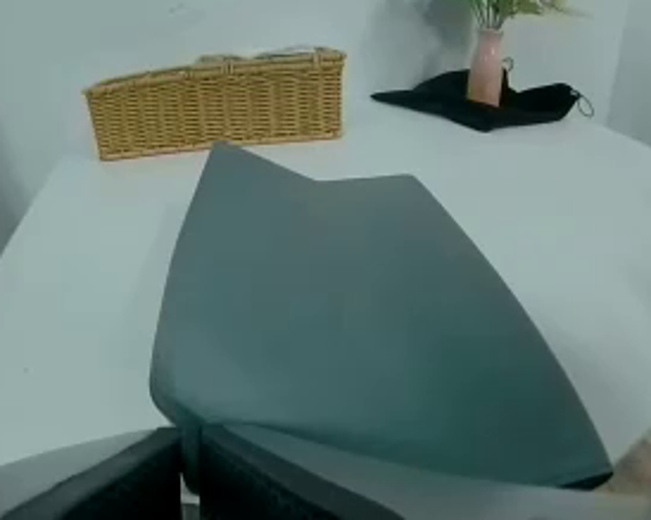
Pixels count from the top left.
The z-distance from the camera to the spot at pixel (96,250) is 21 cm.
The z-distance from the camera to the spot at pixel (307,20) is 52 cm.
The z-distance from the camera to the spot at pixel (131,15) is 39 cm.
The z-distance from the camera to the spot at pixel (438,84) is 62 cm.
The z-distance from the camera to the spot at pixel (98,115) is 33 cm.
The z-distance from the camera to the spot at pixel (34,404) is 11 cm.
